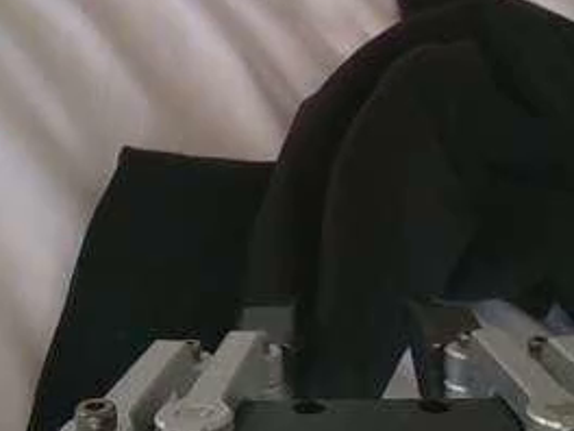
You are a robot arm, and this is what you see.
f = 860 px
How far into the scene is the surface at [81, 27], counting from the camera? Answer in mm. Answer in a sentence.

Seen from the camera, the surface at [81, 27] lies at a depth of 329 millimetres.

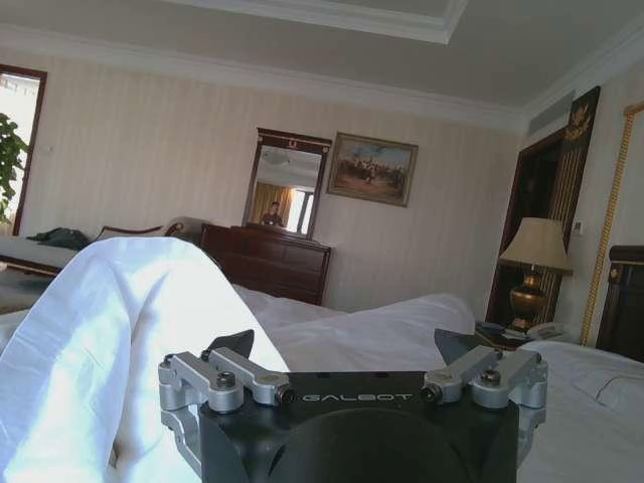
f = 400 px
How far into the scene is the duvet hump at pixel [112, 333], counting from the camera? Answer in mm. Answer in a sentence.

Seen from the camera, the duvet hump at pixel [112, 333] lies at a depth of 377 millimetres.

